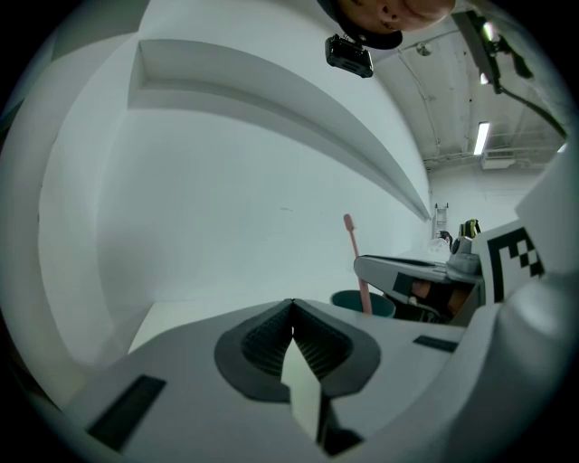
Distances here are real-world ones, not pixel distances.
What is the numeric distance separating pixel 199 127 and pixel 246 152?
165mm

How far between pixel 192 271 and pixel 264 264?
0.218m

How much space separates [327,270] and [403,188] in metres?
1.366

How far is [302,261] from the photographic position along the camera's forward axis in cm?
52.0

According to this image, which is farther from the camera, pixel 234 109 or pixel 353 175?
pixel 353 175

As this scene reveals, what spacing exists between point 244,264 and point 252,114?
1.669ft

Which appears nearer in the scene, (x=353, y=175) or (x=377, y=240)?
(x=353, y=175)

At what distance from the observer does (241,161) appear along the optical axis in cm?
37.7

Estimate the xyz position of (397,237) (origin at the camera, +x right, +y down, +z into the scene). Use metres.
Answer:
(1.101, 0.057, 1.171)

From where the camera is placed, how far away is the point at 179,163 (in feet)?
0.938

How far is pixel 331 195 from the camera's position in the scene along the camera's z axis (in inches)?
23.27

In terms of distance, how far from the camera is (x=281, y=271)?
0.473m

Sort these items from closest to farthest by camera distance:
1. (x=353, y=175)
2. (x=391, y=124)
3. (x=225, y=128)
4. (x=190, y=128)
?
(x=190, y=128) < (x=225, y=128) < (x=353, y=175) < (x=391, y=124)

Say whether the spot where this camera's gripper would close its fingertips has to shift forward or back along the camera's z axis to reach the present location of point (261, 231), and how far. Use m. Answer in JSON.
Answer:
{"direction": "forward", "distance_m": 0.316}

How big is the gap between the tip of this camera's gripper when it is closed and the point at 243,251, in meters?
0.322

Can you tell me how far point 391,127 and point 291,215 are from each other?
109.5 centimetres

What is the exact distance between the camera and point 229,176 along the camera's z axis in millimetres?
362

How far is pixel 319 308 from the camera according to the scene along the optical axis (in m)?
0.089

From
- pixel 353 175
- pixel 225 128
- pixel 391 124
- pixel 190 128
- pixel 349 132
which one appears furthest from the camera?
pixel 391 124

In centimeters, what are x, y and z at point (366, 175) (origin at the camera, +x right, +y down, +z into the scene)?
(50.0, -36.0, 77.2)

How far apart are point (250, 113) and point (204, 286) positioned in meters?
0.574

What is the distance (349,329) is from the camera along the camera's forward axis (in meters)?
0.061

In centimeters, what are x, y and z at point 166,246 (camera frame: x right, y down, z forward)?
(-31.6, 3.8, 28.3)

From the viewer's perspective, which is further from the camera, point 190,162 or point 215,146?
point 215,146

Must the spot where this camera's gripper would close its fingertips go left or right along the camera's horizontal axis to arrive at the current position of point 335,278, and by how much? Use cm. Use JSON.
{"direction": "right", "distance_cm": 21.1}

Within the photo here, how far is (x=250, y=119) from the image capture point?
0.376 meters

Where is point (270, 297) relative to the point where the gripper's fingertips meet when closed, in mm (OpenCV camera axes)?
(-66, 159, 299)
